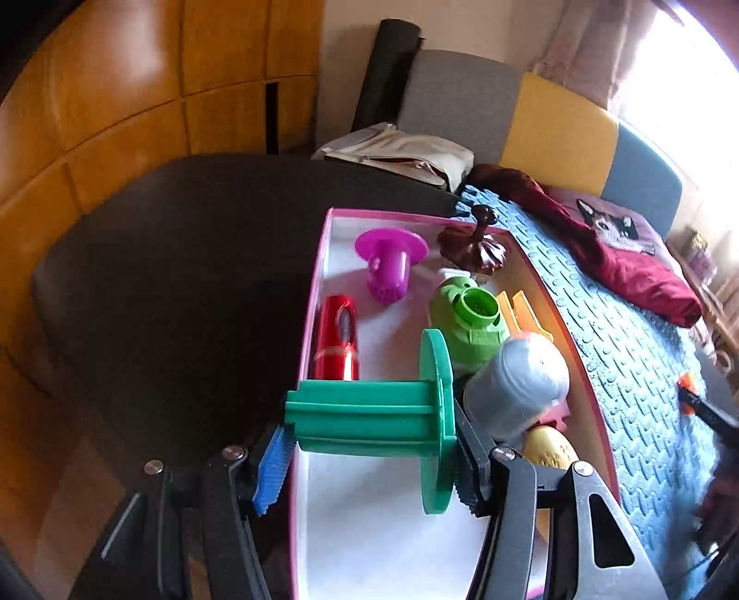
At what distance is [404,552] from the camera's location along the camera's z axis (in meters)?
0.11

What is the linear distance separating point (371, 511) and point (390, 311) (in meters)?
0.14

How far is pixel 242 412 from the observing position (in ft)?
0.55

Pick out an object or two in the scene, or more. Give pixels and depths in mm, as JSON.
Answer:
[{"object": "pink box", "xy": [319, 259], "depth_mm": 194}, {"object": "green spool", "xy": [370, 416], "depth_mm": 93}]

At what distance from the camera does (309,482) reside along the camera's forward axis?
5.09 inches

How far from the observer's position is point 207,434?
152 mm

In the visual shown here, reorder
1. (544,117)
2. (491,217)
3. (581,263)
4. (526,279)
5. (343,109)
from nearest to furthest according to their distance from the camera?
1. (491,217)
2. (526,279)
3. (581,263)
4. (544,117)
5. (343,109)

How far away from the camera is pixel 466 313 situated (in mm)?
161

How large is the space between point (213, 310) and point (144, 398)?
96 millimetres

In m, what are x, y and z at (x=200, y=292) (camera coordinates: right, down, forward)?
(-0.154, -0.028, 0.230)

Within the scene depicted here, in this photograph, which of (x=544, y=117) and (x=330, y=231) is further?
(x=544, y=117)

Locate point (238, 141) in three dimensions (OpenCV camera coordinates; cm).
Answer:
(-45.3, -64.1, 77.6)

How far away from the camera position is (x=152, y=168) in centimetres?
51.8

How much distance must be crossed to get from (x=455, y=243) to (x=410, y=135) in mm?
613

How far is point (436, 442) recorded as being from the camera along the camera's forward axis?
0.09 meters

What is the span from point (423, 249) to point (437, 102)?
867mm

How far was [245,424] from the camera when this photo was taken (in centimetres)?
16.1

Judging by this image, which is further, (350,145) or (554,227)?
(350,145)
